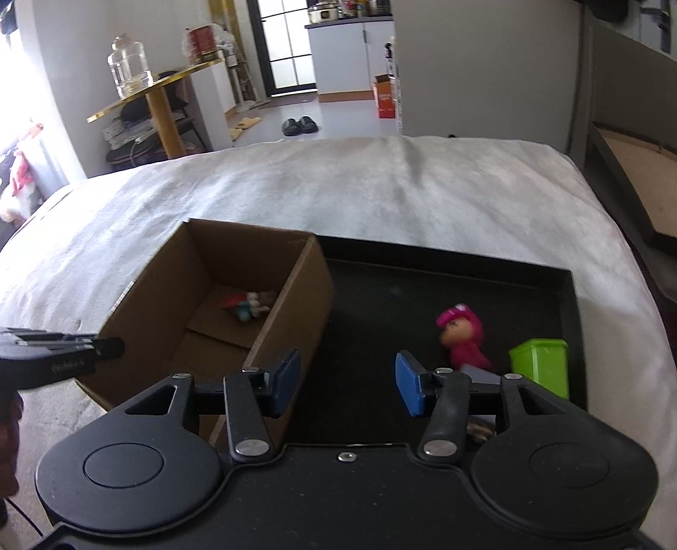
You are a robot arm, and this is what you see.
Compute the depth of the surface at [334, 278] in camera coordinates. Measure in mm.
352
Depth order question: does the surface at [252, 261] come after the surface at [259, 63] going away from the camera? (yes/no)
No.
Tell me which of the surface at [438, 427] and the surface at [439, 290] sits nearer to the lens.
surface at [438, 427]
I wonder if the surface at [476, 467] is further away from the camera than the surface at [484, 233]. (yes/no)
No.
